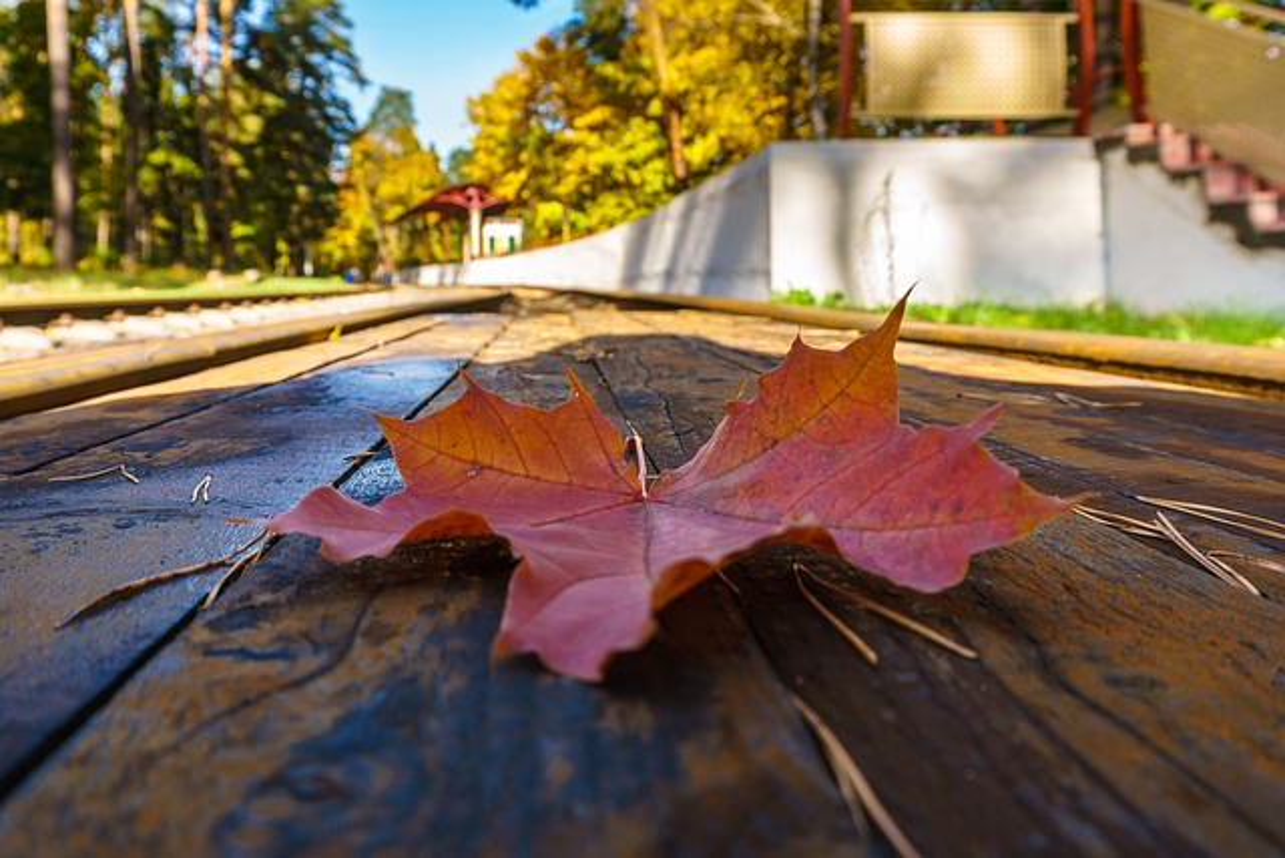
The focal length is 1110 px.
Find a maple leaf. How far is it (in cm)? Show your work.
Location: (695, 511)
Edges: (274, 529), (1069, 505)
Span in pixels = √((1069 − 274)² + (529 − 505)²) = 795 px
Actual span ≈ 14.8 cm
Distance from the camera = focal length × actual span ÷ span in pixels = 1110 × 14.8 ÷ 795 = 20.7 cm
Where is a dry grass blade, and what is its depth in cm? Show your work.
Location: (155, 583)
Edges: (55, 625), (266, 535)
Span in pixels = √((266 − 55)² + (625 − 535)²) = 229 px
Actual span ≈ 4.3 cm
Distance from the camera = focal length × actual span ÷ span in pixels = 1110 × 4.3 ÷ 229 = 20.8 cm
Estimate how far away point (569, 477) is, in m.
0.215
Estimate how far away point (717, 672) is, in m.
0.194
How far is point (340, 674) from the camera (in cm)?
19.5
